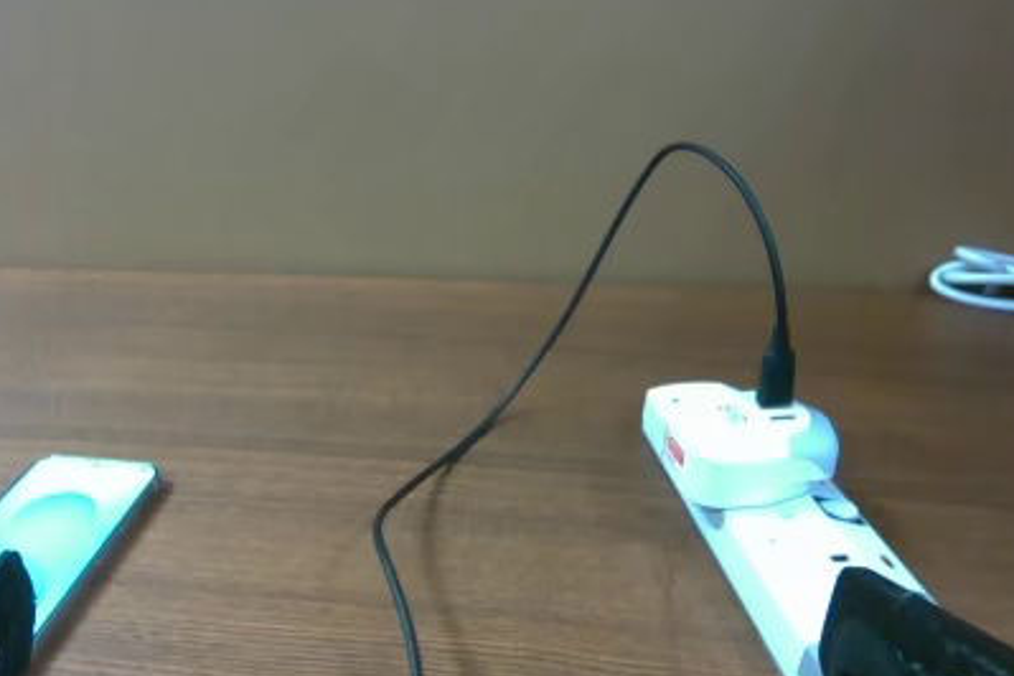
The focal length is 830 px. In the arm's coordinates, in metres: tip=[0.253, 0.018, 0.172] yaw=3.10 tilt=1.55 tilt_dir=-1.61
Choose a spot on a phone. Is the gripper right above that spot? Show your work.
Phone: at (67, 509)
Spot straight below the gripper: below the image
Error right in the image ≈ -0.174 m
Error up in the image ≈ 0.235 m
Image right, in the arm's axes = (cos(yaw), sin(yaw)) = (cos(3.10), sin(3.10)) = (-0.999, 0.042)
Image up, in the arm's axes = (-sin(yaw), cos(yaw)) = (-0.042, -0.999)
Move = error right × image right + error up × image up = -0.174 × (-0.999, 0.042) + 0.235 × (-0.042, -0.999) = (0.164, -0.242) m
Goal = tip + move = (0.253, 0.018) + (0.164, -0.242) = (0.417, -0.224) m
Distance to move = √(0.164² + (-0.242)²) = 0.292 m
Lined up (within 0.02 m)? 0.292 ≥ 0.02, so no
